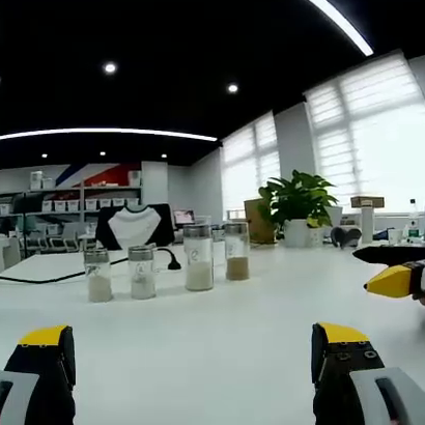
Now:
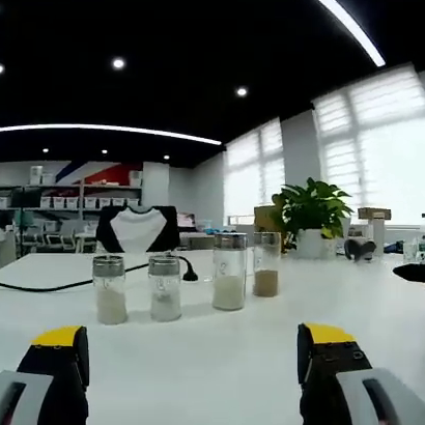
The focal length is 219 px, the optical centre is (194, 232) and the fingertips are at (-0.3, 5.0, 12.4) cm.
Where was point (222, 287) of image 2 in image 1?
[193, 271]
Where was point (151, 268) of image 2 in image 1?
[130, 256]
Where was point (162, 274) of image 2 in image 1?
[139, 260]
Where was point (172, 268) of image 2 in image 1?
[147, 255]
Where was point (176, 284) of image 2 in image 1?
[151, 268]
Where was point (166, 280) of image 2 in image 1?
[143, 265]
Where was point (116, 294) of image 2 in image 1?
[104, 279]
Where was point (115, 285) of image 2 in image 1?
[102, 272]
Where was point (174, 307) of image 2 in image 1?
[149, 286]
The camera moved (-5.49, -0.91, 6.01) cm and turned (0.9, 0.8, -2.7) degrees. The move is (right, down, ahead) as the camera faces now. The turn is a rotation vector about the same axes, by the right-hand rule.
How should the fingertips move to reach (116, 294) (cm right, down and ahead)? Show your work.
Same point in image 1: (104, 279)
Lens distortion: too large to triangulate
Depth by eye ~ 26.2 cm
Right of the camera ~ -10.1 cm
Down from the camera ~ 8.1 cm
From the fingertips = (right, down, depth) - fingertips = (-10.1, 8.1, 26.2) - (-0.3, 5.0, 12.4) = (-9.8, 3.1, 13.8) cm
If I closed now, would that point be between the fingertips? no
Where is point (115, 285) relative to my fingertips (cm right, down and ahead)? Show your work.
Same point in image 1: (102, 272)
Lens distortion: too large to triangulate
Depth by eye ~ 26.1 cm
Right of the camera ~ -10.2 cm
Down from the camera ~ 6.9 cm
From the fingertips = (right, down, depth) - fingertips = (-10.2, 6.9, 26.1) - (-0.3, 5.0, 12.4) = (-9.9, 1.9, 13.7) cm
If I closed now, would that point be between the fingertips? no
